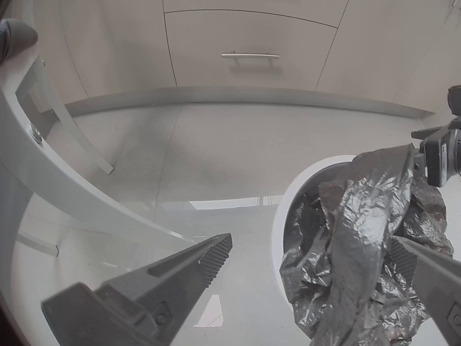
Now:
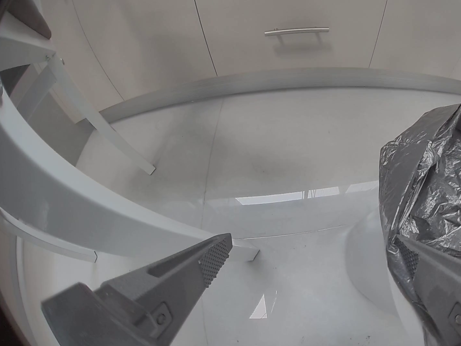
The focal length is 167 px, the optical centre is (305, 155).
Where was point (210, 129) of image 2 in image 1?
[166, 135]
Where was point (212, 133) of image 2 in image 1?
[168, 139]
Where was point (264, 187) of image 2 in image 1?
[211, 193]
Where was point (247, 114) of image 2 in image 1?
[201, 124]
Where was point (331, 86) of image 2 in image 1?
[282, 103]
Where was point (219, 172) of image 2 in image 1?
[172, 177]
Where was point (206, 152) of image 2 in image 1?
[161, 157]
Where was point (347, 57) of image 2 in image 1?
[296, 81]
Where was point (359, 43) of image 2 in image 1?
[307, 69]
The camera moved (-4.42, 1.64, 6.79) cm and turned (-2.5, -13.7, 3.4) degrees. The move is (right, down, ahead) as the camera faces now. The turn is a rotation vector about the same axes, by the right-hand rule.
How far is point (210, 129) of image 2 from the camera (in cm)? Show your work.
Match in image 1: (166, 135)
Lens distortion: too large to triangulate
Estimated depth: about 45.4 cm
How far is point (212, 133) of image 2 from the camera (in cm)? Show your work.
Match in image 1: (168, 139)
Lens distortion: too large to triangulate
Estimated depth: about 44.8 cm
